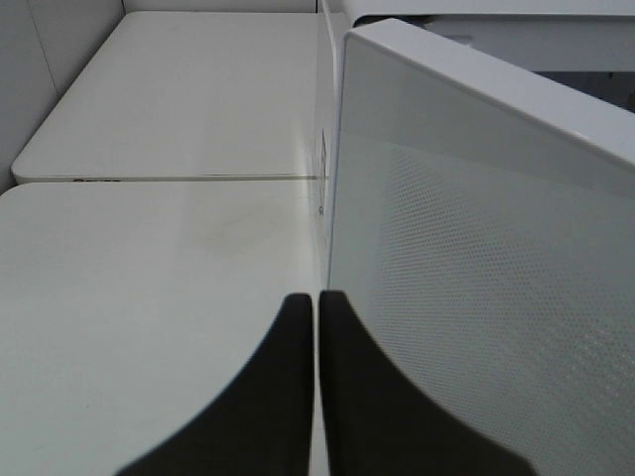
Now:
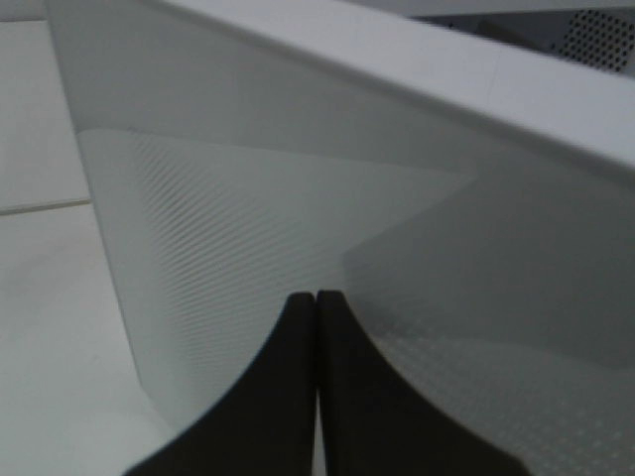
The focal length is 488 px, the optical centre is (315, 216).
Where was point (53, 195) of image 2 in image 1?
[245, 166]
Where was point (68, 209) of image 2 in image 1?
[257, 179]
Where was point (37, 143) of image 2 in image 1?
[230, 120]
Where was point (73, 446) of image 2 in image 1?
hidden
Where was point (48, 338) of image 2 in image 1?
[250, 280]
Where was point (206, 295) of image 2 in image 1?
[427, 267]
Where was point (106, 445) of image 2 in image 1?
hidden
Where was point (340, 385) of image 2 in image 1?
on the gripper
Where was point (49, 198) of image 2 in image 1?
[242, 168]
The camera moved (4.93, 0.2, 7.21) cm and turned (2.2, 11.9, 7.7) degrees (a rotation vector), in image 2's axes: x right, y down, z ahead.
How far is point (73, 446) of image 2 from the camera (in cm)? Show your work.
Match in image 1: hidden, so can't triangulate
Depth by eye ≈ 29.0 cm
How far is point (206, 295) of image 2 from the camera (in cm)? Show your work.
Match in image 1: (427, 267)
Lens distortion: small
With the camera's turn undone = (427, 267) rotated by (-2.2, -11.9, -7.7) degrees = (331, 276)
Parallax in x = 331 - 206 = 125 px
Pixels from centre = 331 - 315 = 16 px
Depth = (focal length · move right - pixels from centre · move ahead) / parallax = (488 · 4.93 - 16 · 7.21) / 125 = (2405.84 - 115.36) / 125 = 2290.48 / 125 = 18.3 cm
